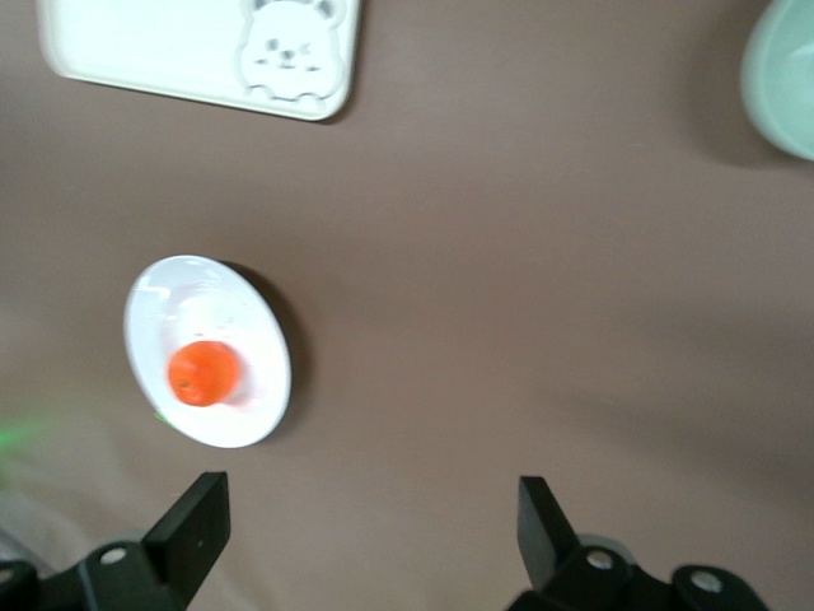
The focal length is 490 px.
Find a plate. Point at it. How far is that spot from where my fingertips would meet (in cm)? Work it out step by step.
Where the fingertips would meet: at (377, 486), depth: about 16.4 cm
Plate: at (187, 298), depth: about 55.6 cm
Forward = object depth - fingertip depth = 55.6 - 16.4 = 39.2 cm
Right of the fingertips: about -24.2 cm
Down from the fingertips: about -7.0 cm
Distance = sqrt(forward^2 + right^2 + down^2) = sqrt(39.2^2 + (-24.2)^2 + (-7.0)^2) = 46.6 cm
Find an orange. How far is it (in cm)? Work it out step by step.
Position in the image: (205, 369)
Edge pixels: (194, 342), (214, 403)
Apparent size = sqrt((214 - 194)^2 + (403 - 342)^2) = 64 px
True size: about 6.9 cm
Distance from the camera = focal length * true size / apparent size = 490 * 6.9 / 64 = 52.8 cm
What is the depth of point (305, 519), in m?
0.60
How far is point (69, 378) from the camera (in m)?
0.69
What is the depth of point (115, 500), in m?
0.73
